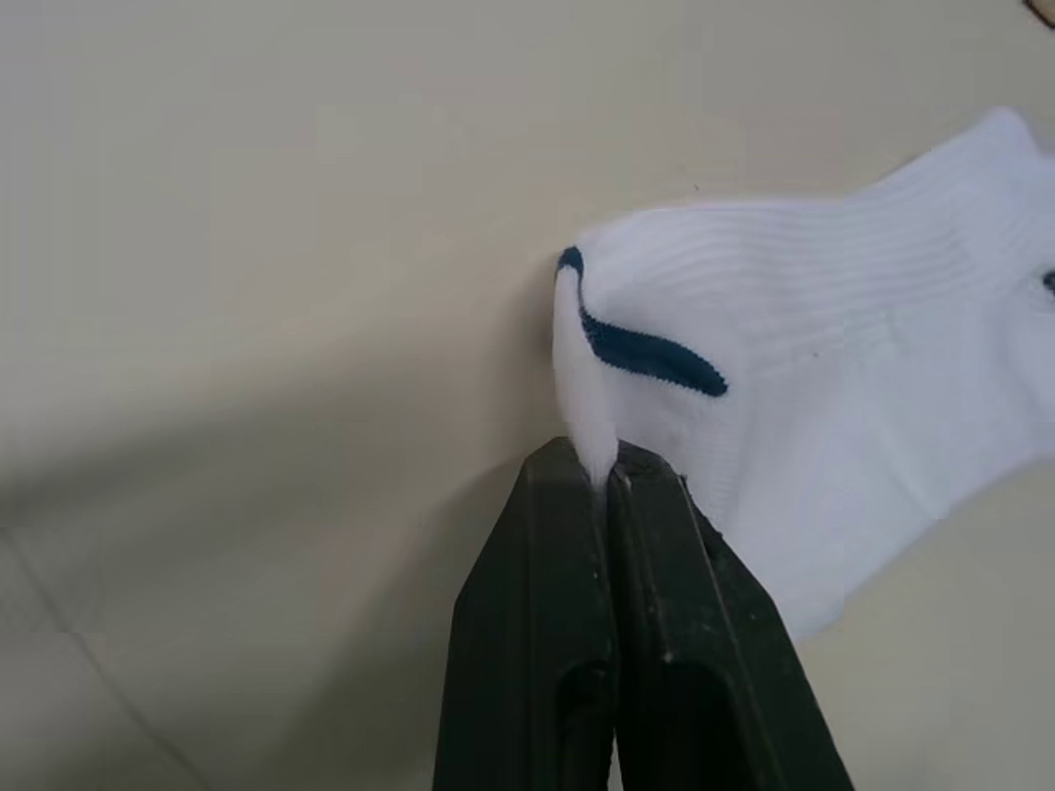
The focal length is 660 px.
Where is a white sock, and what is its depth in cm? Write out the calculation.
Location: (836, 363)
Endpoints: (784, 201), (888, 560)
Apparent size = √((888 - 784)² + (560 - 201)²) = 374 px
Physical size ≈ 7.4 cm
Depth = focal length · physical size / apparent size = 660 · 7.4 / 374 = 13.1 cm
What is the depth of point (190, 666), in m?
0.08
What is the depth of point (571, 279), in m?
0.11
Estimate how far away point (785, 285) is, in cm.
12.6
